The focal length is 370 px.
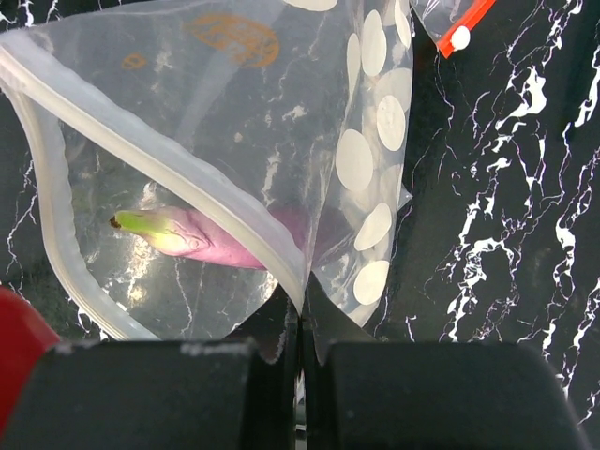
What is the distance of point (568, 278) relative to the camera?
14.40 inches

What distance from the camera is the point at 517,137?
0.328 m

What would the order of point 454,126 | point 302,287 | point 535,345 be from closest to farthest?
point 302,287
point 454,126
point 535,345

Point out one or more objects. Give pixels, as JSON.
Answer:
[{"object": "purple eggplant", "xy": [220, 244]}, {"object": "bag", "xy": [375, 159]}]

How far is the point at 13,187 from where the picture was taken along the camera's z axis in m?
0.314

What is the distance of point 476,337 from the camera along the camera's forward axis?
1.235ft

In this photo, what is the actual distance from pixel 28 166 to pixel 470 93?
0.386m

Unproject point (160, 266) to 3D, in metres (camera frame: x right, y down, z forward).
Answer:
(-0.132, 0.035, 0.340)

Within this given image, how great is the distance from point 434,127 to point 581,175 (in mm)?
152

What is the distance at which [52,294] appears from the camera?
340 mm

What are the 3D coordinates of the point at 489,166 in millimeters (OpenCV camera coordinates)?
(170, -57, 333)

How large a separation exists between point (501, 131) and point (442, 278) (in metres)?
0.145

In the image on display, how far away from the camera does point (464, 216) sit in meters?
0.343

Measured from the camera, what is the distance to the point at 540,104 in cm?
32.2

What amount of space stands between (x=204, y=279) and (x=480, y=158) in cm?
27.7

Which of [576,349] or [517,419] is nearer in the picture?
[517,419]

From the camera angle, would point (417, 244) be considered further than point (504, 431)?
Yes

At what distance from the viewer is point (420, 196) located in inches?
13.25
